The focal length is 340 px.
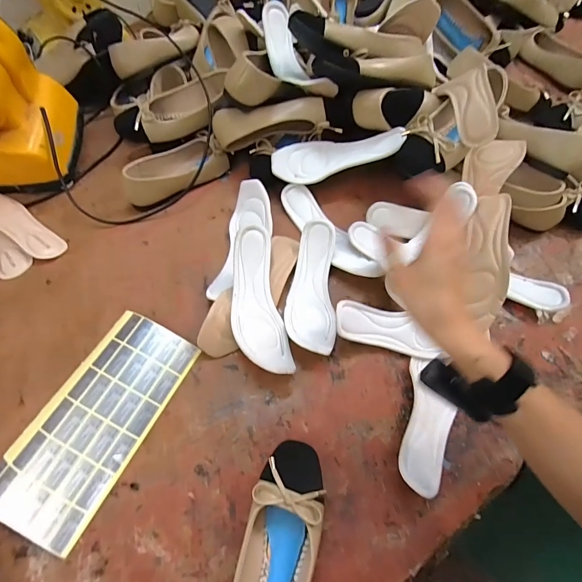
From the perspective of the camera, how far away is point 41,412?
0.413m

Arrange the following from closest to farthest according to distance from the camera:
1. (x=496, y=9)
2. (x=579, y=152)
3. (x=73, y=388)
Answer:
(x=73, y=388) < (x=579, y=152) < (x=496, y=9)

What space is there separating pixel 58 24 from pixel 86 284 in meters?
0.557

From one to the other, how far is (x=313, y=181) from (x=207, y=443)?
424 millimetres

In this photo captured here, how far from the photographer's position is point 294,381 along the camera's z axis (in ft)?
1.483

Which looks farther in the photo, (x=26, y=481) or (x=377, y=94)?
(x=377, y=94)

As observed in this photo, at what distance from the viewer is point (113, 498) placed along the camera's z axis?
1.260 feet

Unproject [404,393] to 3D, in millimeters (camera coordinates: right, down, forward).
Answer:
(148, 134, 450)

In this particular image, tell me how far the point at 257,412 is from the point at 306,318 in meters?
0.141

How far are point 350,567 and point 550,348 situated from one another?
1.280ft

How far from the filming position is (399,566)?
1.203 ft

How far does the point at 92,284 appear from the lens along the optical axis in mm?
501

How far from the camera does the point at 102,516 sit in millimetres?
377

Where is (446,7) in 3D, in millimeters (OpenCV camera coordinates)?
(328, -598, 727)

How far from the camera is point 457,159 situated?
1.653 ft

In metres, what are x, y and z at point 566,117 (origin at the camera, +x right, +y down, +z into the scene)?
(0.524, -0.331, 0.656)

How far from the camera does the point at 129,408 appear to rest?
418 millimetres

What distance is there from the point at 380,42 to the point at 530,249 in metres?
0.403

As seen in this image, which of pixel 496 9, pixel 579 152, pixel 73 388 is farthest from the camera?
pixel 496 9

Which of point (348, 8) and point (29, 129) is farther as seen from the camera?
point (348, 8)

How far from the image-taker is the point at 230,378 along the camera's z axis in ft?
1.474

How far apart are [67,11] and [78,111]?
0.209 m

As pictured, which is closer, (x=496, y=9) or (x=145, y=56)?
(x=145, y=56)
